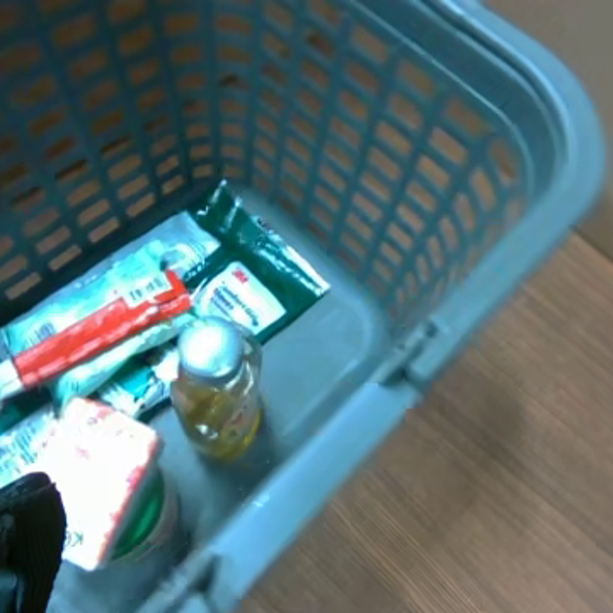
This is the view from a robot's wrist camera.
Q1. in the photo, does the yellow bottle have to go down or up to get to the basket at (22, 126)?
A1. up

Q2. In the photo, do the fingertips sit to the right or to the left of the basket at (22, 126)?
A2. right

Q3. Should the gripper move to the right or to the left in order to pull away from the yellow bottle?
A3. right

